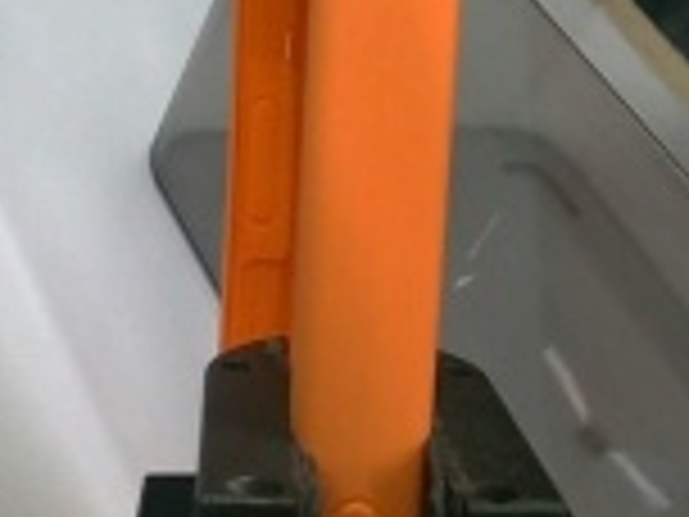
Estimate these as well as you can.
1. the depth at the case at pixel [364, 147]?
8.0 centimeters
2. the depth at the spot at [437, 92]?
8.1 centimeters
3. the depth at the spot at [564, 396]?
24.9 centimeters
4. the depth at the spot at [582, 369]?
25.4 centimeters
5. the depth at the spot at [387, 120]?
8.0 centimeters
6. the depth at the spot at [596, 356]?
25.7 centimeters
